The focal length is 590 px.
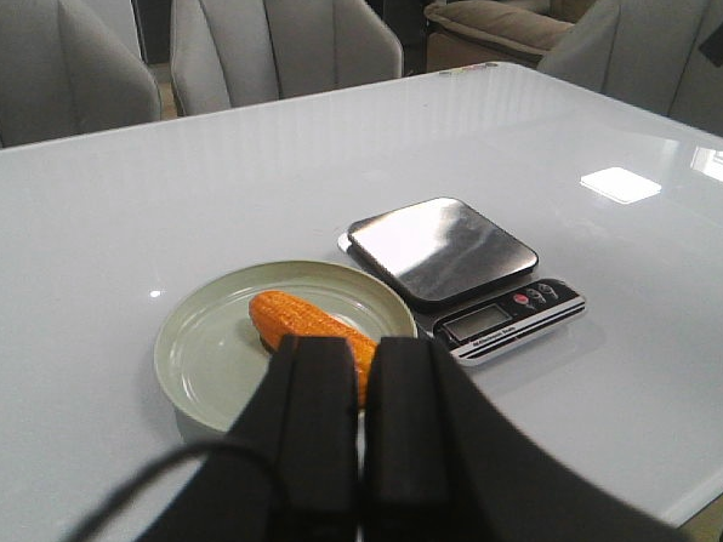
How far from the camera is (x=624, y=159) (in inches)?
31.53

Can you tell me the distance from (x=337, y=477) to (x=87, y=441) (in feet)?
1.30

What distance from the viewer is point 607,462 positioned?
1.332 ft

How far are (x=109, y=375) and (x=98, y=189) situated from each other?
1.093ft

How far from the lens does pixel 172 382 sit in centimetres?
43.1

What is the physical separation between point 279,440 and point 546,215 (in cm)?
63.6

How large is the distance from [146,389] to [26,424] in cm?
8.1

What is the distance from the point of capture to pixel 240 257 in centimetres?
60.0

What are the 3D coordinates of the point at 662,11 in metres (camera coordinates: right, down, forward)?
(0.546, -0.471, 1.063)

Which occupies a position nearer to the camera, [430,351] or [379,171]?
[430,351]

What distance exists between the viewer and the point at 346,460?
0.08 m

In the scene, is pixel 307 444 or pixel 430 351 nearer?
pixel 307 444

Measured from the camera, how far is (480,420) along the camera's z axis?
0.08 m

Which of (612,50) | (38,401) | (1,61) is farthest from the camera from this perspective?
(612,50)

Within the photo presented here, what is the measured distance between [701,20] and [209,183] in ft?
3.01

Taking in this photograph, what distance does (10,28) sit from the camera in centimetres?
98.3

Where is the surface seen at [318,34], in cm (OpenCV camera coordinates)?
(-9.1, -50.0, 123.8)

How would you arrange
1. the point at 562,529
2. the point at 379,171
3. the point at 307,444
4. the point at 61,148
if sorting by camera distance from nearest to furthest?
1. the point at 562,529
2. the point at 307,444
3. the point at 379,171
4. the point at 61,148

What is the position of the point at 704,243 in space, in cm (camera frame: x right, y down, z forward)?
(36.0, -3.0, 62.9)

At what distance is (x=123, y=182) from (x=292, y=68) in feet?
2.07

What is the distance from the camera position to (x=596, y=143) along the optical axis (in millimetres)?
842

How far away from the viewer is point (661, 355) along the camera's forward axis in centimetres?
48.9

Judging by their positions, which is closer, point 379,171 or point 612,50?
point 379,171
